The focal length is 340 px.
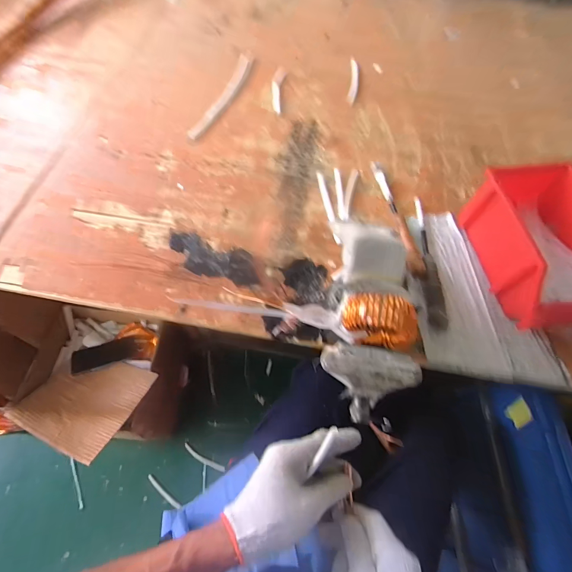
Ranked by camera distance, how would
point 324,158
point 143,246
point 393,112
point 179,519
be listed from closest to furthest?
1. point 179,519
2. point 143,246
3. point 324,158
4. point 393,112

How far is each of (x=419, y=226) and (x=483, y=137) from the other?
33.6cm

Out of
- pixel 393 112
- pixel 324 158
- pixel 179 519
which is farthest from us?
pixel 393 112

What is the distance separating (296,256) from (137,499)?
38.52 inches

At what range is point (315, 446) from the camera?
362 mm

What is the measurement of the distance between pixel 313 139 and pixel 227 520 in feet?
2.236

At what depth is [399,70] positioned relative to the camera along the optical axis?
84.4 cm

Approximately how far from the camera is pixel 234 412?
1165 millimetres

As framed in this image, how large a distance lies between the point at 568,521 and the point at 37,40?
1.464 meters

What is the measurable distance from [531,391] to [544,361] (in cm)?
16.0

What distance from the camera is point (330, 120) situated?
0.756 m

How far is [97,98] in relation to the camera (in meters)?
0.772

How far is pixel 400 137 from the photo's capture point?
2.430 ft

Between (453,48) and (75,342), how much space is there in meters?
1.361

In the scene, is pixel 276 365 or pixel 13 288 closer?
pixel 13 288

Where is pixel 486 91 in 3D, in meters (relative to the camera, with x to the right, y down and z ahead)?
(0.519, -0.505, 0.870)

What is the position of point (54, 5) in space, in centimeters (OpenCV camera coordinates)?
(-62.7, -76.1, 91.0)

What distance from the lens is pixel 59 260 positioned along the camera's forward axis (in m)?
0.553

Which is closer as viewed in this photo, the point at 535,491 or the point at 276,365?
the point at 535,491

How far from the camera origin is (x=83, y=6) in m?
0.923

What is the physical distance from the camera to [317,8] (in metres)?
0.950

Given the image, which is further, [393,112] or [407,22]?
[407,22]

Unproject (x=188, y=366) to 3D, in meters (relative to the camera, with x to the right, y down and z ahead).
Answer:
(-0.350, 0.290, 1.202)
